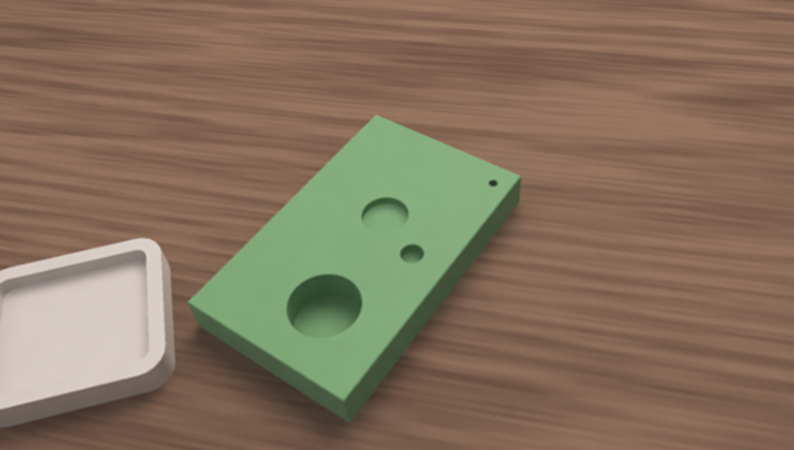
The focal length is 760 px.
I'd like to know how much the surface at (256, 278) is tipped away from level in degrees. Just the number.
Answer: 0
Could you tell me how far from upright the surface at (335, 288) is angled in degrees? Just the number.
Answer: 0
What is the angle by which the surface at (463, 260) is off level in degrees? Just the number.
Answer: 90
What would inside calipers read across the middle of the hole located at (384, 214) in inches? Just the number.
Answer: 1
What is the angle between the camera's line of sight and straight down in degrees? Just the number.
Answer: 40
